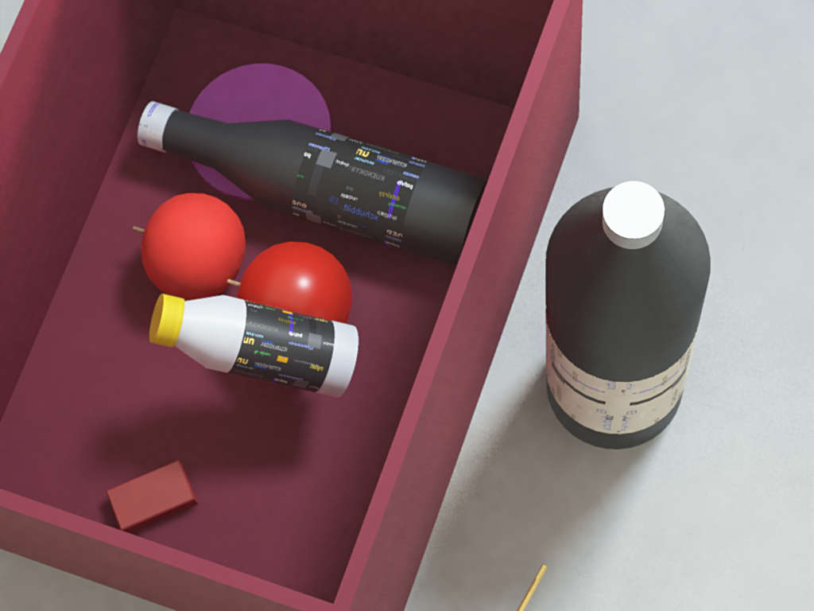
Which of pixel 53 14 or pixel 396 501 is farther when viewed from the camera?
pixel 53 14

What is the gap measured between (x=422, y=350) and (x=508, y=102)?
181 millimetres

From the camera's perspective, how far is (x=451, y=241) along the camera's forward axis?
1249mm

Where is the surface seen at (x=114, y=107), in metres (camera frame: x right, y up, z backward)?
(-0.195, 0.132, -1.315)

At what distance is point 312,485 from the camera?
1.261 m

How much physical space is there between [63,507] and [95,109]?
25.8 cm

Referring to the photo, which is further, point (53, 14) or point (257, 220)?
point (257, 220)

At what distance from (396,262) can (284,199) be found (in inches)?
3.46

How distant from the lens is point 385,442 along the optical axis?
4.154 ft

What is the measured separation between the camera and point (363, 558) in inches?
40.28

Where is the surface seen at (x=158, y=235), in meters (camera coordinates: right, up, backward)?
(-0.158, 0.044, -1.251)

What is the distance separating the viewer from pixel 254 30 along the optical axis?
136.4 cm

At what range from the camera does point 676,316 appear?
1.033 meters

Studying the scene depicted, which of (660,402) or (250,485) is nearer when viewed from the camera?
(660,402)

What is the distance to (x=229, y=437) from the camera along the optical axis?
1274mm

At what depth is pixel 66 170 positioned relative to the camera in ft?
4.148

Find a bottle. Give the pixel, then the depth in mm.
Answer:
[259,341], 1175 mm

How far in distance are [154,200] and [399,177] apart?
18.2 cm
